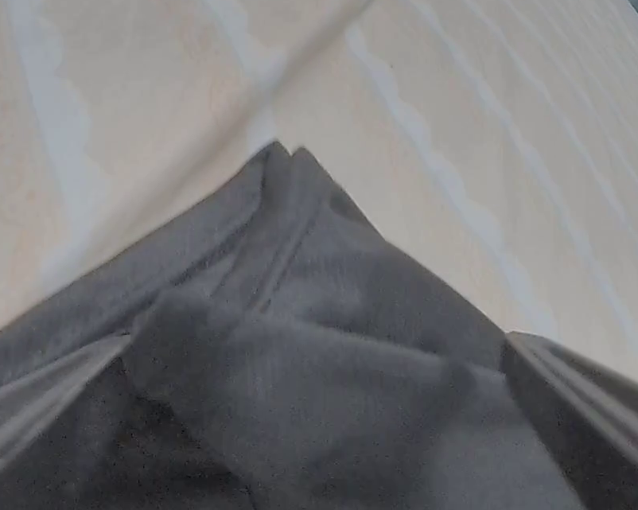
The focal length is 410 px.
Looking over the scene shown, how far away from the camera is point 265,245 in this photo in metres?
0.129

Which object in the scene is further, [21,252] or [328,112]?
[328,112]

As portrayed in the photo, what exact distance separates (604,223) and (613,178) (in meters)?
0.066

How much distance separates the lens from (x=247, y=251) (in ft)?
0.418

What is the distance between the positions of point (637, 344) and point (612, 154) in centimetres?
16.4

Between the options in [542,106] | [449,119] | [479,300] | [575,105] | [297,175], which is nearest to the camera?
[297,175]

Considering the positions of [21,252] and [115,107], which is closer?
[21,252]

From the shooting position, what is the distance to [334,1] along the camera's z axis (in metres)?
0.185

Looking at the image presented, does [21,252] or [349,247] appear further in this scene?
[349,247]

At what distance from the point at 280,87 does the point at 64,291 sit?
106 mm

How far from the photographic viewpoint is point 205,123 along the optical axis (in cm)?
13.3

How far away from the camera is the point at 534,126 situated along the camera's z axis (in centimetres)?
24.1

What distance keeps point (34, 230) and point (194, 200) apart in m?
0.047

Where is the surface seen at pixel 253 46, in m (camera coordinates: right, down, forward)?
(-0.027, -0.084, 0.152)

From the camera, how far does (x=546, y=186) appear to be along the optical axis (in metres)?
0.223

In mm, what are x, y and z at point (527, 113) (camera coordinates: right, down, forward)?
(138, -87, 242)

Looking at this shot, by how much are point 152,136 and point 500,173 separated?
171 millimetres

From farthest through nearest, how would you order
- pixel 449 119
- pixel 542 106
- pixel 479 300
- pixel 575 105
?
1. pixel 575 105
2. pixel 542 106
3. pixel 449 119
4. pixel 479 300

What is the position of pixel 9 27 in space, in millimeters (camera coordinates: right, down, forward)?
(-107, -70, 104)

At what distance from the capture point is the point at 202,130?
0.131 meters

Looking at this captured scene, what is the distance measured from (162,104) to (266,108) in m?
0.039

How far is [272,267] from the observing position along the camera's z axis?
128 mm

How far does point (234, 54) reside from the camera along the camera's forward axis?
0.481ft
